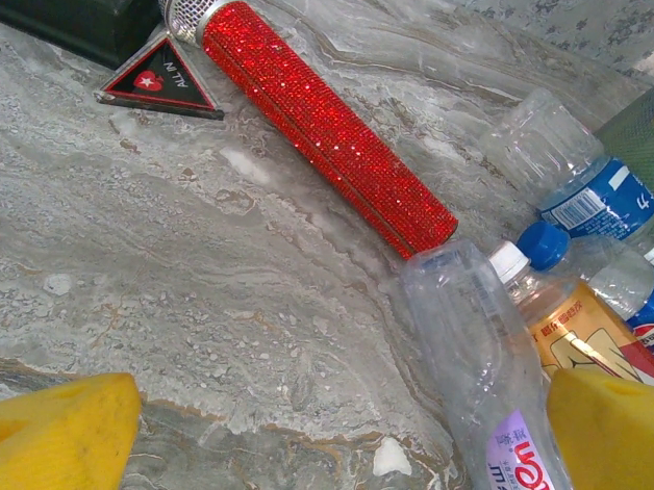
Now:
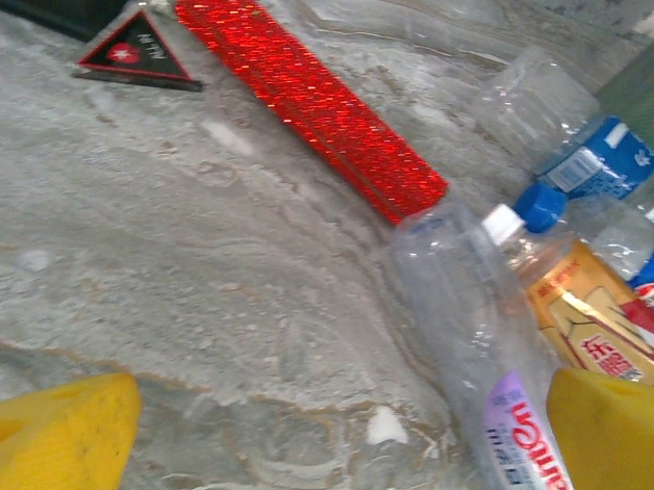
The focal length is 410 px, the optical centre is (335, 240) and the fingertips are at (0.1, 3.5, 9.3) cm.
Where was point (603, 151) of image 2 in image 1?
[606, 192]
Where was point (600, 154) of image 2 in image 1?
[603, 195]
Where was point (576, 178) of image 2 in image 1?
[579, 217]
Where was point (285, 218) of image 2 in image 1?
[299, 248]
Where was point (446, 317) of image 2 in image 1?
[452, 351]
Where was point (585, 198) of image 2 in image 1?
[587, 237]
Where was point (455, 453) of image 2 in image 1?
[457, 486]
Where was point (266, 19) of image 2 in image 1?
[285, 50]
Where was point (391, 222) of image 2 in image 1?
[402, 256]
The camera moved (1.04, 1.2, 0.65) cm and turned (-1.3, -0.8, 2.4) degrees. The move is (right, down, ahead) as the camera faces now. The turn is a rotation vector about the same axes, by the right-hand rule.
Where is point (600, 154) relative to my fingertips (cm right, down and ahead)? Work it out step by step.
Match in image 1: (603, 195)
Lens distortion: small
With the camera's turn undone = (603, 195) rotated by (1.3, 0.8, -2.4) degrees = (610, 174)
Disparity in y = 174 - 154 = 20 px
Pixels from centre = 174 - 240 = -66 px
Depth = (focal length * move down - pixels from centre * move ahead) / disparity = (410 * 1.2 - (-66) * 0.65) / 20 = (492 - (-42.9)) / 20 = 534.9 / 20 = 26.7 cm
Right of the camera ~ 17.5 cm
Down from the camera ~ -5.7 cm
From the fingertips = (right, down, depth) - fingertips = (17.5, -5.7, 26.7) - (0.1, 3.5, 9.3) = (17.4, -9.2, 17.4) cm
Is that point where the fingertips would close? no
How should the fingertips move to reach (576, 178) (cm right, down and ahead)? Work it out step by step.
Match in image 1: (579, 217)
Lens distortion: small
With the camera's turn undone = (579, 217) rotated by (1.3, 0.8, -2.4) degrees = (586, 197)
Disparity in y = 197 - 178 = 19 px
Pixels from centre = 197 - 240 = -43 px
Depth = (focal length * move down - pixels from centre * move ahead) / disparity = (410 * 1.2 - (-43) * 0.65) / 19 = (492 - (-27.95)) / 19 = 519.95 / 19 = 27.4 cm
Right of the camera ~ 16.3 cm
Down from the camera ~ -4.2 cm
From the fingertips = (right, down, depth) - fingertips = (16.3, -4.2, 27.4) - (0.1, 3.5, 9.3) = (16.2, -7.7, 18.1) cm
Is that point where the fingertips would close? no
